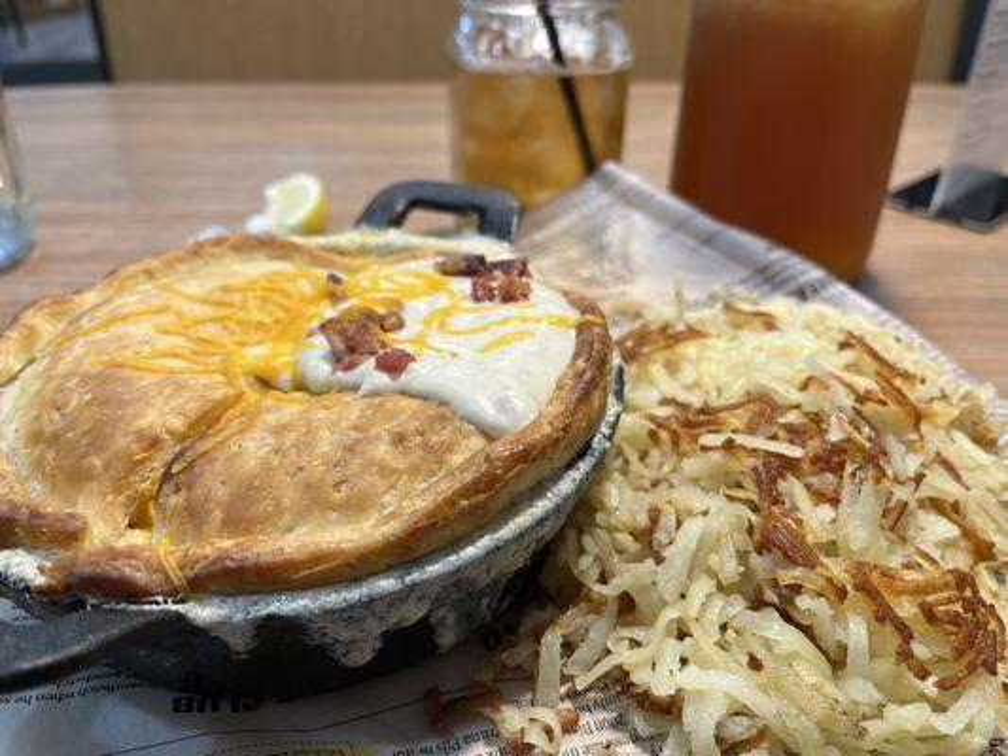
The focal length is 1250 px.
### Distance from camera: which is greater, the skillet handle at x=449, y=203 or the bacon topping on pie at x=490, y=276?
skillet handle

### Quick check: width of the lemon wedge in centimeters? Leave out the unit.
3.1

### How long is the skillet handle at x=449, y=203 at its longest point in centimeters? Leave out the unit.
6.2

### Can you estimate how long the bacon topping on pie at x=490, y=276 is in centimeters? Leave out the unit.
3.2

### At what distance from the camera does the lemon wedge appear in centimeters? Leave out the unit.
61.4

